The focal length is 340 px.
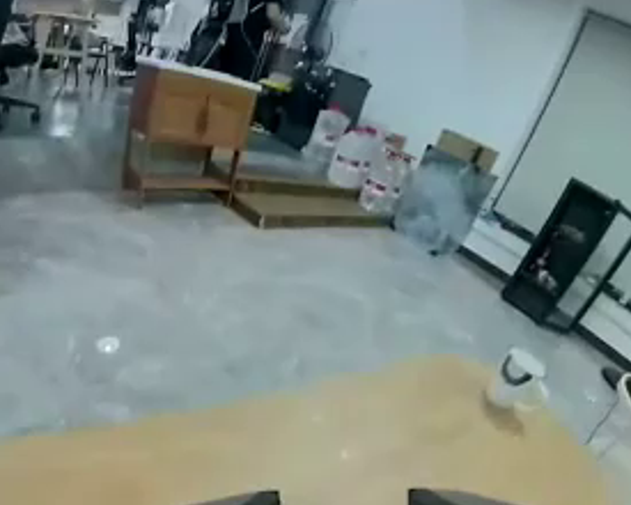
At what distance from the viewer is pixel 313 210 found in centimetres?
248.8

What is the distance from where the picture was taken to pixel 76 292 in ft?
3.730

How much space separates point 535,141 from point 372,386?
3.331 metres

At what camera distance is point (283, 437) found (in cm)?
34.6

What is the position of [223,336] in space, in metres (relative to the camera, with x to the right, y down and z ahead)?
(-0.324, 0.284, 1.172)

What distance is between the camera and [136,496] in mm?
240

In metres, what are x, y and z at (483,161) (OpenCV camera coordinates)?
(1.492, -0.874, 2.979)

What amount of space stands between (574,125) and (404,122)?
5.382 feet

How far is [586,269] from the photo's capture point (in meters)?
2.251

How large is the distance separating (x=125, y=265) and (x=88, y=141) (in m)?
0.983

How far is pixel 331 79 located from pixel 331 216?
151.5 cm

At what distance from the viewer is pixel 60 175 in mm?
1790

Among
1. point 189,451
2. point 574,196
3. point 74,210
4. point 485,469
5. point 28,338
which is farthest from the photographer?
point 574,196

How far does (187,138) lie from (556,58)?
9.834ft

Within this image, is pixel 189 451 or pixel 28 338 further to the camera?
pixel 28 338

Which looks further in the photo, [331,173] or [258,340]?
[331,173]

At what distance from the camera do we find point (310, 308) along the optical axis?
1.504m

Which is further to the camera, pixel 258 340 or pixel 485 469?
pixel 258 340

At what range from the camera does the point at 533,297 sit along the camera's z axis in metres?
2.397

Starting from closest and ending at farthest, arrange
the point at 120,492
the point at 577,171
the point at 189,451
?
the point at 120,492
the point at 189,451
the point at 577,171

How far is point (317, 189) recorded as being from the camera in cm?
280.6

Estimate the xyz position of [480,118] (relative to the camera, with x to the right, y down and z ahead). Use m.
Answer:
(1.501, -1.313, 3.043)

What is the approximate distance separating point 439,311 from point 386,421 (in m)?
1.649
